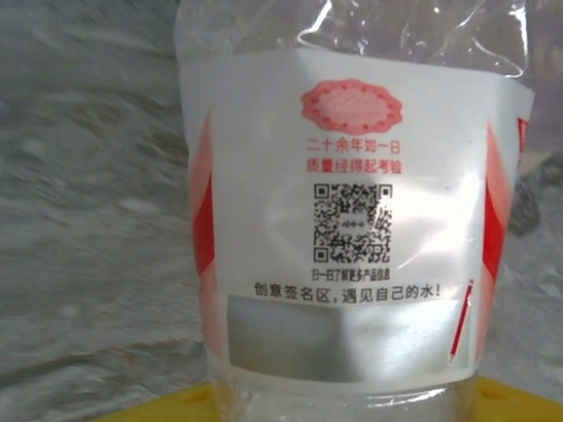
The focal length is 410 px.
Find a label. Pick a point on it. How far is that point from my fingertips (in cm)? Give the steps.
Where the fingertips would meet: pixel (340, 399), depth ≈ 9.3 cm
Label: pixel (353, 177), depth ≈ 6.0 cm
Forward = object depth − fingertip depth = 6.0 − 9.3 = -3.3 cm
Right of the fingertips ≈ 0.2 cm
Down from the fingertips ≈ -4.5 cm
Distance = √(forward² + right² + down²) = √((-3.3)² + 0.2² + (-4.5)²) = 5.6 cm
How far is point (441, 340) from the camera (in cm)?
6.8
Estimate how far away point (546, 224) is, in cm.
59.3
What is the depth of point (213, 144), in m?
0.064
